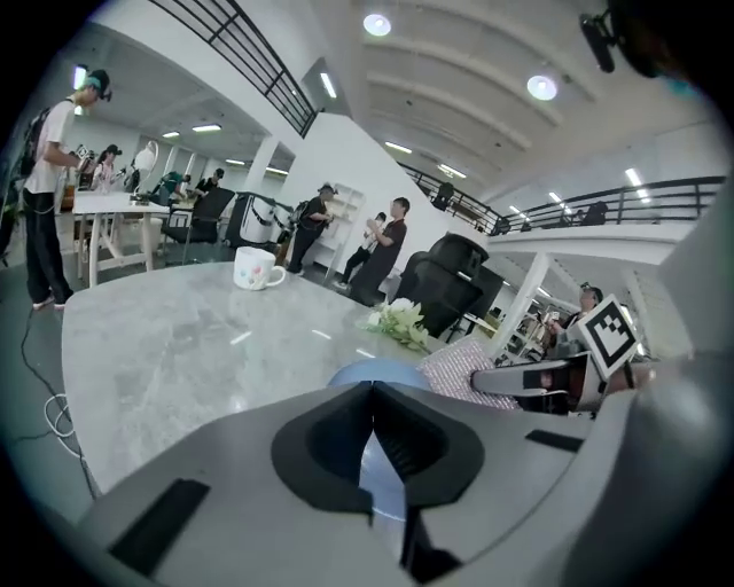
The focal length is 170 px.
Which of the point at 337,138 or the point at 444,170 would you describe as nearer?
the point at 337,138

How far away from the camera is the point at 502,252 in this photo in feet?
12.971

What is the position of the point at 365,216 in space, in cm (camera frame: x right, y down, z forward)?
(-10.7, -170.8, 342.4)

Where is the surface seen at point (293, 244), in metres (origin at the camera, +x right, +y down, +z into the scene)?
(-1.617, -1.104, 3.359)

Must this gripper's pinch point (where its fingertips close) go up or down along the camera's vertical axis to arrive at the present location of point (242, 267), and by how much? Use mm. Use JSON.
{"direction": "up", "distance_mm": 126}

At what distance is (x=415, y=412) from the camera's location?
0.229 feet

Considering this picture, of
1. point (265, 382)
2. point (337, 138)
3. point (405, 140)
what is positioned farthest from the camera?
point (405, 140)

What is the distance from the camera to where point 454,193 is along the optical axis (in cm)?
460.0

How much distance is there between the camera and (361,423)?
91mm

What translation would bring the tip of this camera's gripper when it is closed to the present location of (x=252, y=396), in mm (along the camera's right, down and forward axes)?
(-154, 70, 64)

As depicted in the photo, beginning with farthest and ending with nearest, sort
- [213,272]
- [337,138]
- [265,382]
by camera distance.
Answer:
[337,138] → [213,272] → [265,382]

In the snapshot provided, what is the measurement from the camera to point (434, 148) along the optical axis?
4.058 metres

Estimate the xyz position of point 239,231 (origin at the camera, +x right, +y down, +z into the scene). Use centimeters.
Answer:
(-238.6, -121.1, 259.3)

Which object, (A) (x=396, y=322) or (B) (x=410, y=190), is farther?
(B) (x=410, y=190)

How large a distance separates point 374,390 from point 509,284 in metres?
5.965

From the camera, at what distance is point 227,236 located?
2.586m

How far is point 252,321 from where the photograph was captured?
0.974ft

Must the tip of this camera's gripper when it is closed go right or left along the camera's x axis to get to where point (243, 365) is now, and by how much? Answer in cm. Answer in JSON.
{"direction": "left", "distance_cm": 18.9}

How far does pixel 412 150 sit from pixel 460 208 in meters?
2.349

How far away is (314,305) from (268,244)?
3452 millimetres

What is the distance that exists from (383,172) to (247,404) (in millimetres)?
4213

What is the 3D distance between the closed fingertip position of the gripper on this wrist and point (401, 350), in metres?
0.355

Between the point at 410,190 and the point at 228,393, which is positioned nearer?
the point at 228,393

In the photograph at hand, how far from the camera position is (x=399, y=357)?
410 millimetres

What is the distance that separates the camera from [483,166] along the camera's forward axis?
152.18 inches

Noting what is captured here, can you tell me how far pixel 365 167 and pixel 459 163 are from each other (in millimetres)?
3196

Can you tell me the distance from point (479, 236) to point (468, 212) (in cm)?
84.4
